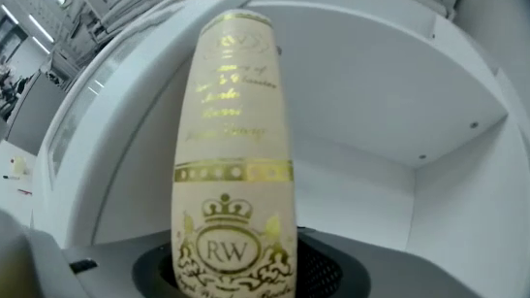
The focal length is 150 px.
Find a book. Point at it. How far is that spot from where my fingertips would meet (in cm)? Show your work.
Where the fingertips would meet: at (238, 221), depth ≈ 10.7 cm
Book: at (233, 196), depth ≈ 5.5 cm
Forward = object depth − fingertip depth = 5.5 − 10.7 = -5.2 cm
Right of the fingertips ≈ 0.1 cm
Down from the fingertips ≈ -3.6 cm
Total distance = √(forward² + right² + down²) = √((-5.2)² + 0.1² + (-3.6)²) = 6.3 cm
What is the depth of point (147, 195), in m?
0.089
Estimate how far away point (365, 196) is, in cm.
24.4
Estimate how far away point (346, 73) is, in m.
0.155
